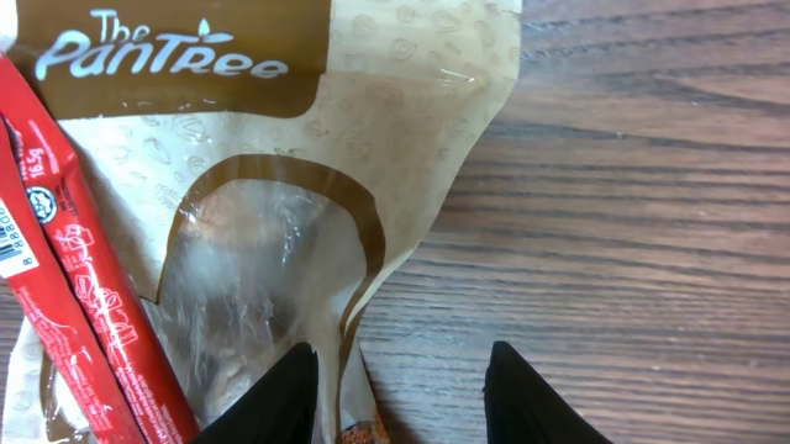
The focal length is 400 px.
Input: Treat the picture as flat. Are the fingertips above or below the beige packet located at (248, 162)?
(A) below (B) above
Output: (A) below
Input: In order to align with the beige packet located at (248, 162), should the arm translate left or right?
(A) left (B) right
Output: (A) left
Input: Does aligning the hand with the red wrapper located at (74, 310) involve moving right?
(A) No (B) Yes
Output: (A) No
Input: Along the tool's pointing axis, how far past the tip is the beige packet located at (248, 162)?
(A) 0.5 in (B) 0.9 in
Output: (A) 0.5 in
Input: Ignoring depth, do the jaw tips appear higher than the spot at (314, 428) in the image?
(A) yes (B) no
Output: (A) yes
